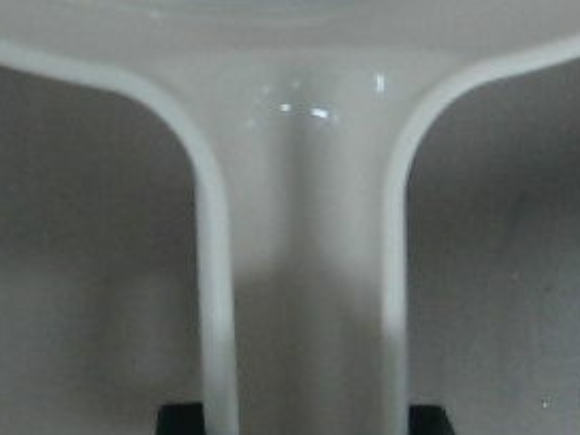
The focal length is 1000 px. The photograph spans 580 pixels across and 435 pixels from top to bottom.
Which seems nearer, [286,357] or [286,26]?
[286,357]

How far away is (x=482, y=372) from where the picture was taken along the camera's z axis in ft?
0.954

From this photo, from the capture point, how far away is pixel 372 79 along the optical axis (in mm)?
149

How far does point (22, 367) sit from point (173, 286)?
4.8 centimetres

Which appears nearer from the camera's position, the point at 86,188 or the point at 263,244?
the point at 263,244

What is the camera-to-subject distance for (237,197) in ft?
0.487

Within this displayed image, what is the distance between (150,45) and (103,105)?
0.356 feet

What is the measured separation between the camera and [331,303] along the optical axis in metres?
0.148

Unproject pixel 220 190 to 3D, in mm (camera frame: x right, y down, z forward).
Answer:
(-10, -4, 146)

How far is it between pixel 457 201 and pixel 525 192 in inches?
0.77

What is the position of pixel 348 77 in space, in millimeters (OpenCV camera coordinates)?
(9, -21, 149)

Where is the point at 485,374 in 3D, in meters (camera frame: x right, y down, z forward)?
(0.056, 0.045, 0.291)

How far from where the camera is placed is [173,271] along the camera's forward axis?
10.82 inches

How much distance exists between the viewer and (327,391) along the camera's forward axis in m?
0.148

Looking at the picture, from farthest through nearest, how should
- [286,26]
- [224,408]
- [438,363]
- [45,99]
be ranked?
[438,363] > [45,99] > [286,26] > [224,408]

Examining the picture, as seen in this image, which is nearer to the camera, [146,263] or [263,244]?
[263,244]

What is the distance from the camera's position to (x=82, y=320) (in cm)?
27.4

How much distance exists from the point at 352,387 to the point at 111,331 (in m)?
0.140

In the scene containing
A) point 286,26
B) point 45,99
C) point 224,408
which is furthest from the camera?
point 45,99

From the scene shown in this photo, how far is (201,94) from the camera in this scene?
0.489 feet

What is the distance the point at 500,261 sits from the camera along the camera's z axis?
28.6cm

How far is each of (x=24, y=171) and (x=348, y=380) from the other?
14.7cm
